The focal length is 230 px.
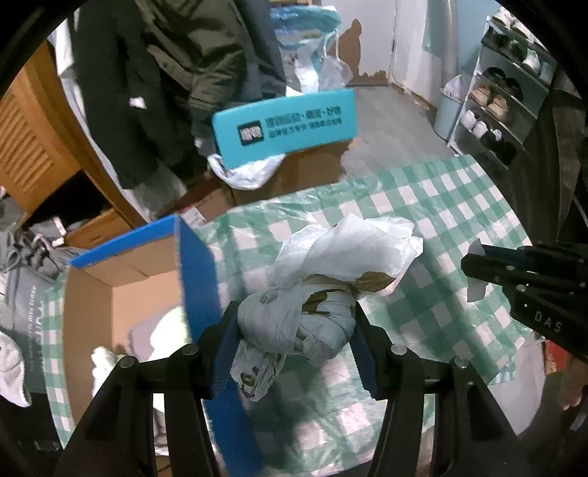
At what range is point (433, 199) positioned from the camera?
1.171 feet

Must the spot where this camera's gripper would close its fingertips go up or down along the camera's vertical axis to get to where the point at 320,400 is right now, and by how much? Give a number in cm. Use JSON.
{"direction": "down", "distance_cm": 14.5}

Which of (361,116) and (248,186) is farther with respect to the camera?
(361,116)

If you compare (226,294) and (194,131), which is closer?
(226,294)

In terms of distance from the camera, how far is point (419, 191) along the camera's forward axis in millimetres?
362

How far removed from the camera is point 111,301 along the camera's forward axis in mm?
294

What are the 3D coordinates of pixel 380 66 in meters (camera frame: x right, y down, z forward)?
(0.690, -1.421, 1.237)

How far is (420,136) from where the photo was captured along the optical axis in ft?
3.39

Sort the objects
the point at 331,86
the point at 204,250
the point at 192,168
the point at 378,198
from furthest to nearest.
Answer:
the point at 192,168 → the point at 331,86 → the point at 378,198 → the point at 204,250

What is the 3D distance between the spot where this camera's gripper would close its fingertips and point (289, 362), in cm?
15.2

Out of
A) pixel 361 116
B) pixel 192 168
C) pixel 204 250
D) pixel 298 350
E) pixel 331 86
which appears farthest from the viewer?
pixel 361 116

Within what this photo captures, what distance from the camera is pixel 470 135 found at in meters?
0.84

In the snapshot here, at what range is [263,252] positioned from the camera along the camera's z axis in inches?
12.34

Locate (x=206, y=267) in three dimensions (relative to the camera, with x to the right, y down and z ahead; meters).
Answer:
(-0.109, 0.026, 0.271)

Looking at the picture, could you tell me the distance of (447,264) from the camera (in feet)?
1.00

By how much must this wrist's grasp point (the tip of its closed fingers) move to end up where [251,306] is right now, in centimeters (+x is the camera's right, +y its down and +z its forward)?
(-2.0, -0.6, -2.6)

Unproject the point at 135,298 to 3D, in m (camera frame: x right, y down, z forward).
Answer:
(-0.258, 0.084, 0.297)

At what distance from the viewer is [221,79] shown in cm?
33.7

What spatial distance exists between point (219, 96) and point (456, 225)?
521mm

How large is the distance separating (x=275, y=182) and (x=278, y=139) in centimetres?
13.6

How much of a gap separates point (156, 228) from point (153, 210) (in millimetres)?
552

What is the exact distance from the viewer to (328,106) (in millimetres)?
449

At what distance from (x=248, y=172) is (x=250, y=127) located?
0.335ft

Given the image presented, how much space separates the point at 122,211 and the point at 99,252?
0.56 meters

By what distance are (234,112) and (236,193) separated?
271 millimetres

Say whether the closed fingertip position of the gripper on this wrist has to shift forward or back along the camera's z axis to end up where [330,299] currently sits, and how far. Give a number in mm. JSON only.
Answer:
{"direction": "back", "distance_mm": 33}

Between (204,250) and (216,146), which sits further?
(216,146)
